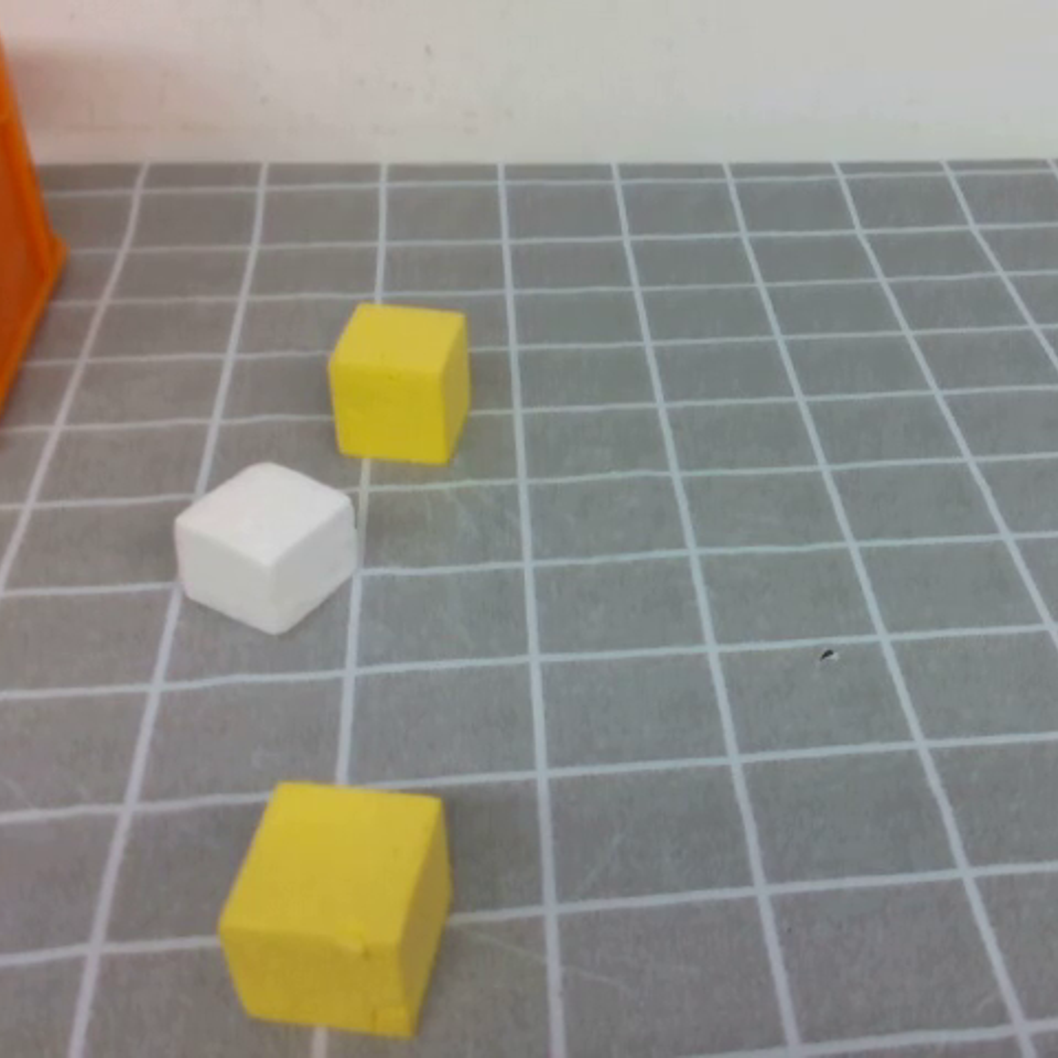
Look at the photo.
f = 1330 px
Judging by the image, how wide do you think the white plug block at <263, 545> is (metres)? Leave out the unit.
0.046

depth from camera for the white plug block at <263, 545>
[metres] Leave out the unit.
0.358

